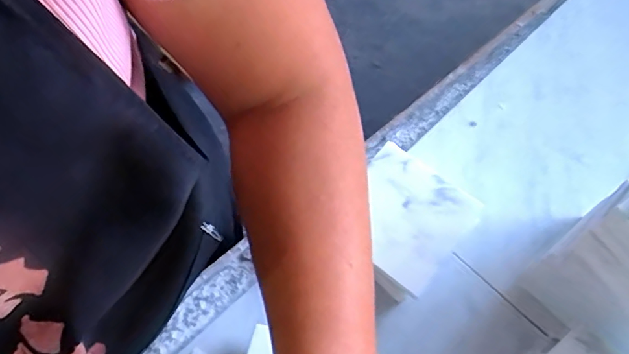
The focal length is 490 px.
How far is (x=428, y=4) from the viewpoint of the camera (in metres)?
1.820

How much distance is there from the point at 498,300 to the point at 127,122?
35.2cm

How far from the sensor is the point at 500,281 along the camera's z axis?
17.02 inches

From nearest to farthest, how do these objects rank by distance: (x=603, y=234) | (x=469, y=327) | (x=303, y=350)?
(x=303, y=350) → (x=603, y=234) → (x=469, y=327)

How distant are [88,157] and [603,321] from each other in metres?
0.377

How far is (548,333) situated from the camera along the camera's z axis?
411 millimetres

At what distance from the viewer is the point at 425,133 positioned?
0.512 metres

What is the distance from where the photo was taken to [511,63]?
554mm

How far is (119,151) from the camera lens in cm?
21.0

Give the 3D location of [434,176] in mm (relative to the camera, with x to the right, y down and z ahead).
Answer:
(105, -1, 427)

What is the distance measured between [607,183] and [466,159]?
132 mm

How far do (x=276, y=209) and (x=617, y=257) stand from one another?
0.226m

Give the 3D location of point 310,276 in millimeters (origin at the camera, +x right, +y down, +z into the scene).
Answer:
(-2, 51, 250)

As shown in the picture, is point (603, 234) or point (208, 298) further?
point (208, 298)

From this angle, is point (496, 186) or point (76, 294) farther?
point (496, 186)

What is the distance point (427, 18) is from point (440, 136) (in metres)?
1.446

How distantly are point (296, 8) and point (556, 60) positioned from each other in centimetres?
43.0

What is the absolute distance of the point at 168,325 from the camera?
418mm

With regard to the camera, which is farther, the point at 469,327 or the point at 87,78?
the point at 469,327

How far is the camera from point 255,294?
16.88 inches

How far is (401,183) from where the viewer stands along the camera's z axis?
421mm

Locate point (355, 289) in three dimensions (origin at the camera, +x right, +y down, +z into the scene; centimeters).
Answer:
(2.2, 6.0, 26.0)

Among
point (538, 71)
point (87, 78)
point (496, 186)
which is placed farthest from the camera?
point (538, 71)
